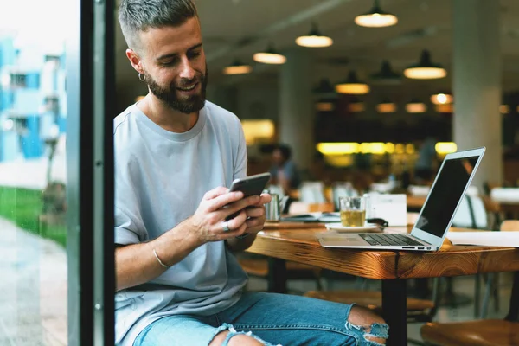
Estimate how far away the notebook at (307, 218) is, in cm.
256.4
